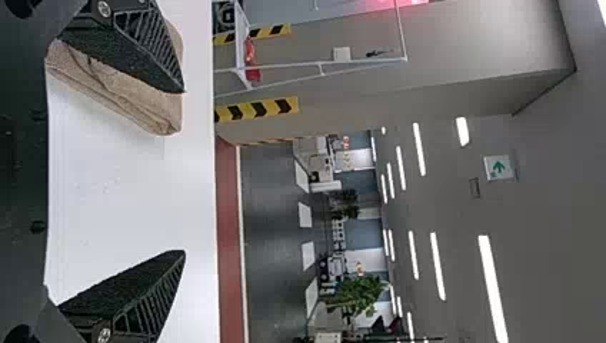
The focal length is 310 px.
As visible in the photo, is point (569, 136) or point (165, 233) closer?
point (165, 233)

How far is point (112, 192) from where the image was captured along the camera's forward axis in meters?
0.39

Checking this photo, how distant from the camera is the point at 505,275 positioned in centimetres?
337.5

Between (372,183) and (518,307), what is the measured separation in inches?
291.35

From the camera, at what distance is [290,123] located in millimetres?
2628

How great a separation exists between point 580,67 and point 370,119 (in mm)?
1435

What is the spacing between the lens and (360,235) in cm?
1024.0

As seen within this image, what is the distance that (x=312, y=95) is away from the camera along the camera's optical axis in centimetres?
230.1

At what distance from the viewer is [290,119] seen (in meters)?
2.53

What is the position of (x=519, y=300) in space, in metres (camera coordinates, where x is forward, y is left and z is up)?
(3.133, -2.160, -1.333)

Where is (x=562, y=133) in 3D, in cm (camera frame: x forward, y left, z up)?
(225.1, -186.6, 26.8)

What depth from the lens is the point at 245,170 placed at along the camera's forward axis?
11.738ft

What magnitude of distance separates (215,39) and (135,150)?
7.720 ft

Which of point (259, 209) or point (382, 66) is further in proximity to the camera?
point (259, 209)

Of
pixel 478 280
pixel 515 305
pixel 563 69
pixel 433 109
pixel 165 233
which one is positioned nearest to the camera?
pixel 165 233

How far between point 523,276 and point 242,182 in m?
3.01

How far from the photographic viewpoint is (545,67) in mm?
2077

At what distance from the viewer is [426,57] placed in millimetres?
2211

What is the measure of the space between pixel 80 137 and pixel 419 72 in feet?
7.32

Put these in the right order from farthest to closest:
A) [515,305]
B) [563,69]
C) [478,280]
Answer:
1. [478,280]
2. [515,305]
3. [563,69]

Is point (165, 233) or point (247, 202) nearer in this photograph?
point (165, 233)

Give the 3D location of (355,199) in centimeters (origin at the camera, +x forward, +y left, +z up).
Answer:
(1046.8, -159.9, -98.2)

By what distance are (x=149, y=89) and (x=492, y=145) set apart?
12.077ft
